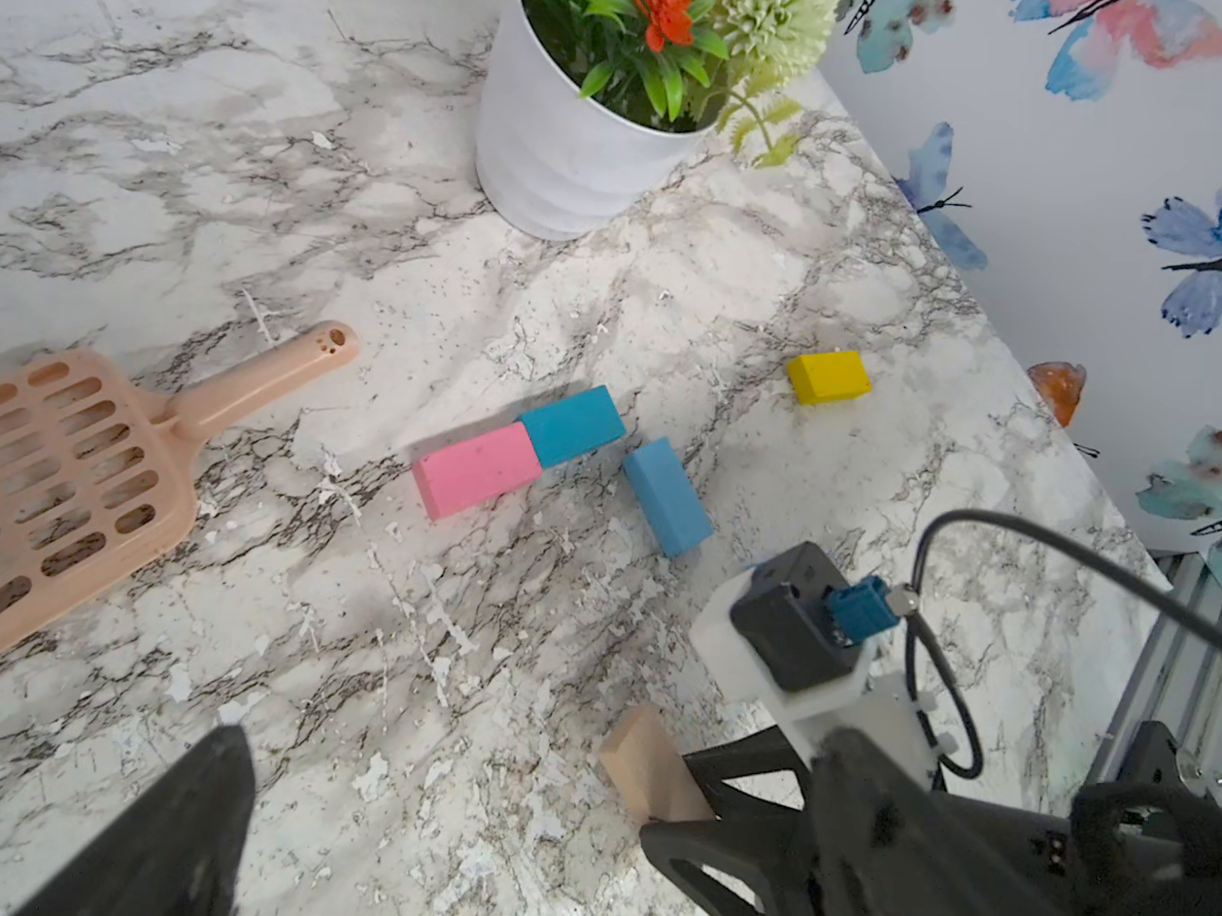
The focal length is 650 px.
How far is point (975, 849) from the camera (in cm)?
6.9
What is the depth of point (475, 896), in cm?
27.0
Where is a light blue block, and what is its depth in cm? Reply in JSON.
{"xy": [653, 465], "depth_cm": 36.9}
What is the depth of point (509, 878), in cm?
27.7
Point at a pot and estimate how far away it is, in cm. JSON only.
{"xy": [568, 162], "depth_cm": 34.0}
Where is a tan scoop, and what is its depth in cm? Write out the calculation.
Pixel: (31, 490)
Edges: (59, 353), (172, 547)
Span in the image = sqrt((172 - 59)^2 + (547 - 353)^2) = 225 px
Real span ≈ 8.5 cm
Distance from the camera = focal length * real span / span in the image = 650 * 8.5 / 225 = 24.6 cm
